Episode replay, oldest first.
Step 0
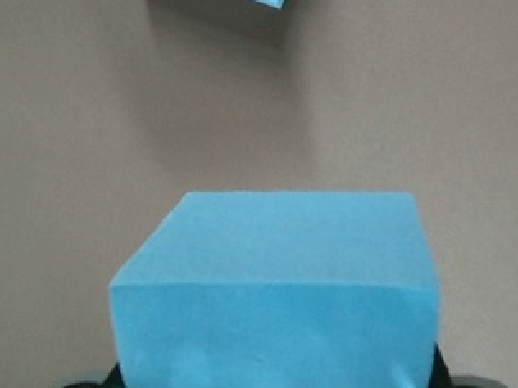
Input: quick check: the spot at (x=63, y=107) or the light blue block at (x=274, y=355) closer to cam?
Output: light blue block at (x=274, y=355)
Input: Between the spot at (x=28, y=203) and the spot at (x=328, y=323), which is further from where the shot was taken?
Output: spot at (x=28, y=203)
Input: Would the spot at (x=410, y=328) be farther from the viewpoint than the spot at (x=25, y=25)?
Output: No
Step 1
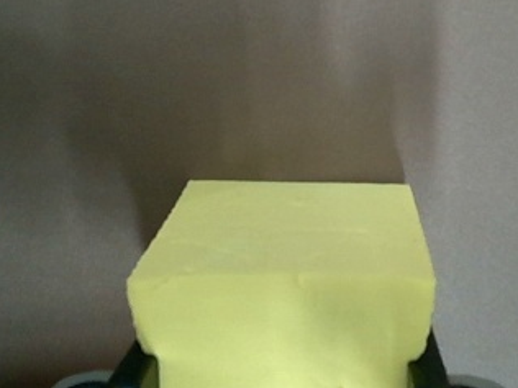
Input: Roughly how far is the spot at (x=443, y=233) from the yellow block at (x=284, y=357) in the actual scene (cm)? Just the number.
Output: 7.3
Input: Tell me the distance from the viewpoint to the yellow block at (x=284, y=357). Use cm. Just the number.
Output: 13.6
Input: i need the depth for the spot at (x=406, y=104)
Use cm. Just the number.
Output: 17.1
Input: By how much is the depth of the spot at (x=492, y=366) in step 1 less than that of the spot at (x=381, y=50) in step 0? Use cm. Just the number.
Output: 6.0
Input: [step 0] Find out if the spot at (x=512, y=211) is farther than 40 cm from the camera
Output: No
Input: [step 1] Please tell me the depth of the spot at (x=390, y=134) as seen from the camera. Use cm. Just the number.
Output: 17.4
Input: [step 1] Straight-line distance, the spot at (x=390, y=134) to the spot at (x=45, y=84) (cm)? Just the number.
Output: 9.4
